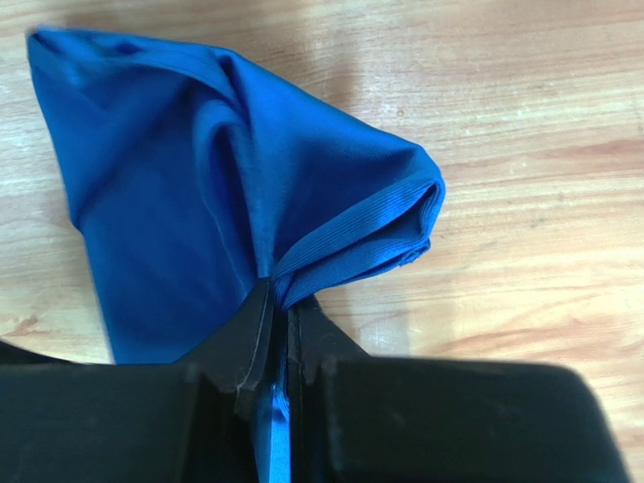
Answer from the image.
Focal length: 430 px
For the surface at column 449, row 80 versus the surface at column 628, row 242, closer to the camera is the surface at column 449, row 80.
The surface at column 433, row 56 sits 15.4 cm from the camera.
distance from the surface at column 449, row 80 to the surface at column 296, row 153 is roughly 6.6 cm
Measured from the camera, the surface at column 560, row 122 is 17.0 cm away.
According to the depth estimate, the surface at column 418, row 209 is 13.6 cm from the camera.
